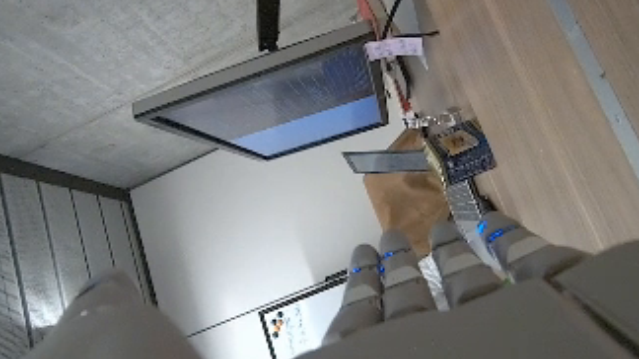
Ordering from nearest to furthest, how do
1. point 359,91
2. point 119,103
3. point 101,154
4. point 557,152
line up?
point 557,152 < point 359,91 < point 119,103 < point 101,154

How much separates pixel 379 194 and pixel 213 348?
45.88 inches

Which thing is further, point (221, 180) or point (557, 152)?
point (221, 180)

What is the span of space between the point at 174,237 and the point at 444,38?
2.123 metres

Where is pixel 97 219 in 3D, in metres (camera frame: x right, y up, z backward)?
(-1.120, -0.191, -2.169)

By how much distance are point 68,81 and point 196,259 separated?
1084 mm

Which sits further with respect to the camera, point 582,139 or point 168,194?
point 168,194

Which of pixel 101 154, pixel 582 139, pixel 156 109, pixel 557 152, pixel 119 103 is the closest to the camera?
pixel 582 139

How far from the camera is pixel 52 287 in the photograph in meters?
1.744

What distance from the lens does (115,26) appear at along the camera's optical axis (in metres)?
1.425

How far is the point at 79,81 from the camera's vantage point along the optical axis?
1.587 meters

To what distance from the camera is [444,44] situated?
56.4cm

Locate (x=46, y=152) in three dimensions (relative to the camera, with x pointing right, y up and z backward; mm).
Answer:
(-1213, 106, -1917)

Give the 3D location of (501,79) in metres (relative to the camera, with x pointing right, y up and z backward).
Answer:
(0.168, 0.084, -0.413)

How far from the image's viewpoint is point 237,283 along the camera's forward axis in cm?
226.3

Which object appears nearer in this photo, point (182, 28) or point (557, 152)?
point (557, 152)

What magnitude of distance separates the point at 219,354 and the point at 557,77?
2.211m

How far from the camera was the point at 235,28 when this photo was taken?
1.642 metres

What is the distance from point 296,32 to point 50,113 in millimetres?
1027

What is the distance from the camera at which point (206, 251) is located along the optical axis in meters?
2.335

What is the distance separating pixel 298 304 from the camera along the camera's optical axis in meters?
2.106

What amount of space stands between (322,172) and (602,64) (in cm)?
203.0

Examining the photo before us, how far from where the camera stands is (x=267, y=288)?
222.3cm
